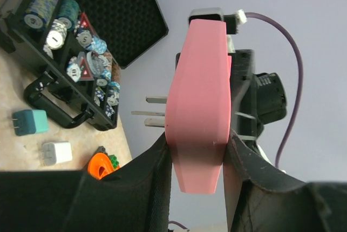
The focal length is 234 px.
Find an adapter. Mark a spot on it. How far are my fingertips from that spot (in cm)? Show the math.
Where the fingertips would meet: pixel (198, 132), depth ≈ 14.9 cm
Adapter: pixel (31, 122), depth ≈ 38.4 cm
Forward = object depth - fingertip depth = 38.4 - 14.9 = 23.5 cm
Right of the fingertips ≈ -27.9 cm
Down from the fingertips ≈ 1.4 cm
Straight-line distance = √(forward² + right² + down²) = √(23.5² + (-27.9)² + 1.4²) = 36.5 cm
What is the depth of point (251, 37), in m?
0.77
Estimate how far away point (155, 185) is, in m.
0.08
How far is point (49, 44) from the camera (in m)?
0.44
